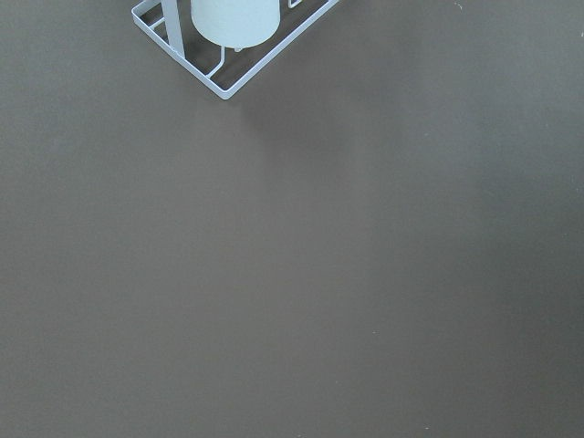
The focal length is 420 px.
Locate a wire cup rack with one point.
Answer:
[225,93]

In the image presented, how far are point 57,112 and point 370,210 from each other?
0.307m

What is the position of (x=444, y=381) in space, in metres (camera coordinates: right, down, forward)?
(0.136, 0.144, 0.379)

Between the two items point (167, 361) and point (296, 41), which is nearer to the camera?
point (167, 361)

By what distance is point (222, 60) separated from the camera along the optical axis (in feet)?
1.382

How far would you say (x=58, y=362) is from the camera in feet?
1.098

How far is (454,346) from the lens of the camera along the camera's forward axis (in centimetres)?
39.0

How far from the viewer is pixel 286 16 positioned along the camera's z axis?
0.461 metres

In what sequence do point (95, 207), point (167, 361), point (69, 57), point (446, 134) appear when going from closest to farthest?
point (167, 361), point (95, 207), point (69, 57), point (446, 134)

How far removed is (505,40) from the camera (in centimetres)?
50.4

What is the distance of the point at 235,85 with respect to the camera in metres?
0.417

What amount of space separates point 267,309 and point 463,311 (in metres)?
0.185

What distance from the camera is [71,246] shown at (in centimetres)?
36.1

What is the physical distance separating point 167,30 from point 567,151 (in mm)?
442

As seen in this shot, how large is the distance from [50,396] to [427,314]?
32.3cm

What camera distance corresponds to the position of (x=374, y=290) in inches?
15.45

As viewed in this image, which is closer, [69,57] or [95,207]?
[95,207]

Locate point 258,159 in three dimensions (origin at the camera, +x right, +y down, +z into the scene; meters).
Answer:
(-0.033, -0.060, 0.411)
